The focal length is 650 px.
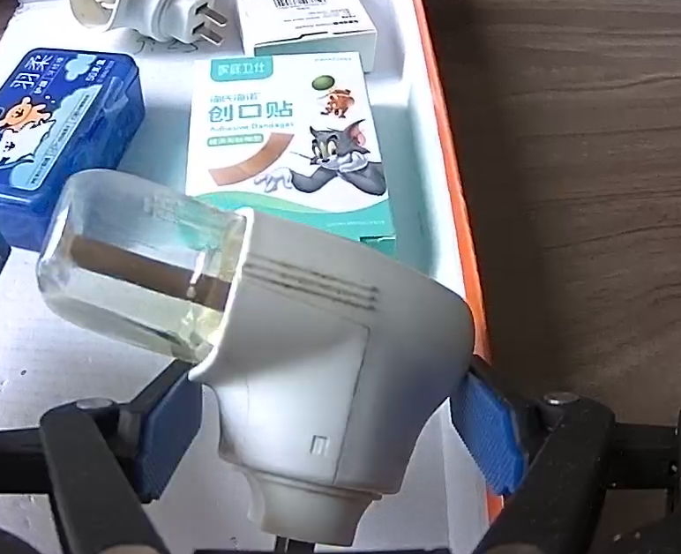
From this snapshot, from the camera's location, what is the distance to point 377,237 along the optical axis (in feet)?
0.701

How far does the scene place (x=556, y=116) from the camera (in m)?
0.300

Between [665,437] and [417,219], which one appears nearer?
[665,437]

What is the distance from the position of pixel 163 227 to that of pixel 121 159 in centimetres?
17.1

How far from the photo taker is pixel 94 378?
8.38 inches

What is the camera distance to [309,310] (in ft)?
0.370

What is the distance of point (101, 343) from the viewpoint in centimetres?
22.0

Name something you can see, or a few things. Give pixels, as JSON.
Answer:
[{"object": "clear liquid bottle", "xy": [145, 261]}]

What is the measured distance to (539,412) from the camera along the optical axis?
0.327 ft

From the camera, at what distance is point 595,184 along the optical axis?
276 mm

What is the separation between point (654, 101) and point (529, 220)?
4.72 inches

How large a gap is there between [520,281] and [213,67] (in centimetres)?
15.0

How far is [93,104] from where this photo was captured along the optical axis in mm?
243

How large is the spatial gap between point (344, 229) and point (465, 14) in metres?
0.197

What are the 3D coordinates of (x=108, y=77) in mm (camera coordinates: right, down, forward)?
(-96, -81, 251)

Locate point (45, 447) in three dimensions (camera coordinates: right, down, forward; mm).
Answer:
(-39, 24, 81)

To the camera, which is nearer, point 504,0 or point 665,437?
point 665,437

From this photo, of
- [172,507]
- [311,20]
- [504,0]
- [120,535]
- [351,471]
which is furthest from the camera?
[504,0]
